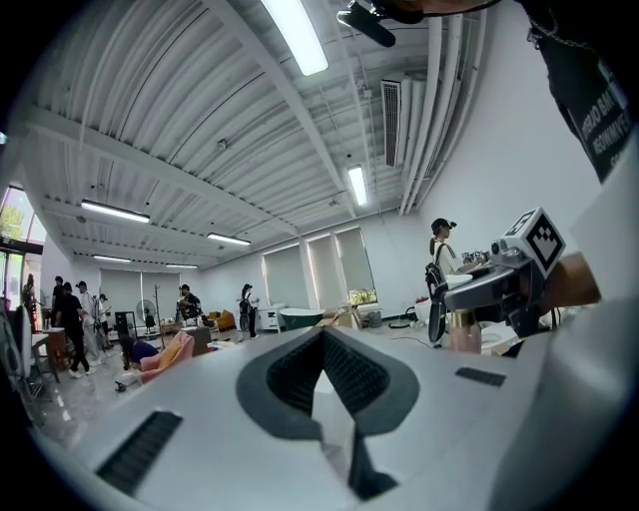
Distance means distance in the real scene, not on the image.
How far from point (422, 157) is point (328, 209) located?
225.0cm

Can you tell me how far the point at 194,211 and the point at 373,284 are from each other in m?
4.373

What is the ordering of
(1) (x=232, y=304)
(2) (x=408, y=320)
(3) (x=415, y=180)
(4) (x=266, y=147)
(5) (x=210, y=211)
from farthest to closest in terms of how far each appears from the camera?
1. (1) (x=232, y=304)
2. (2) (x=408, y=320)
3. (5) (x=210, y=211)
4. (3) (x=415, y=180)
5. (4) (x=266, y=147)

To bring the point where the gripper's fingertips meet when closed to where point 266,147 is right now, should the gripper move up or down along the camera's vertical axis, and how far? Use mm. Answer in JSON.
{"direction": "up", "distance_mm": 1359}

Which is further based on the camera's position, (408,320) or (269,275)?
(269,275)

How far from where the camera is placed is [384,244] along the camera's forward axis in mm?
3697

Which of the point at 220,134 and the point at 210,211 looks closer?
the point at 220,134

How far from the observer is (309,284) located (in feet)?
14.208

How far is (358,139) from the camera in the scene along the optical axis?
162.9 cm

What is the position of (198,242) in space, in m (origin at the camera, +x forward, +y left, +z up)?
(3.465, 3.303, 0.341)

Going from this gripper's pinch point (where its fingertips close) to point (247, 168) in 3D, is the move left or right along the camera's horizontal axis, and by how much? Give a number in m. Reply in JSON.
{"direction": "left", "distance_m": 0.998}

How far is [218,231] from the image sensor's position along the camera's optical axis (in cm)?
334.1

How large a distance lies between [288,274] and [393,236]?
3.260 metres

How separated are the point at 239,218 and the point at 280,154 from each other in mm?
1891

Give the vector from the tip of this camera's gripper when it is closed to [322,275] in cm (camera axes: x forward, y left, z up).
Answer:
(423.1, -11.5, -57.7)

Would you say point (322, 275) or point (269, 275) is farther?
point (269, 275)

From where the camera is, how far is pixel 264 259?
194.53 inches

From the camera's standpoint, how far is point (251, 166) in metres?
1.782

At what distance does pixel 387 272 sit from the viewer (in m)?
3.604

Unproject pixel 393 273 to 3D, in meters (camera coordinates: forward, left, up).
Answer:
(3.537, -1.892, -0.494)

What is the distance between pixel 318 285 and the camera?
437.1 cm

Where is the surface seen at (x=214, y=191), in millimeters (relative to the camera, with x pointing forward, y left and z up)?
(1907, 1583, 961)

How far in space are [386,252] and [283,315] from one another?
3.152 m

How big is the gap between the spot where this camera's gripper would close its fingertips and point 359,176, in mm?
2206

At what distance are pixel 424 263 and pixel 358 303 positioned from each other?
78.43 inches

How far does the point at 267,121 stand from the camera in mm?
1206

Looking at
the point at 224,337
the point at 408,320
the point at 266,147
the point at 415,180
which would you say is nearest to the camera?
the point at 266,147
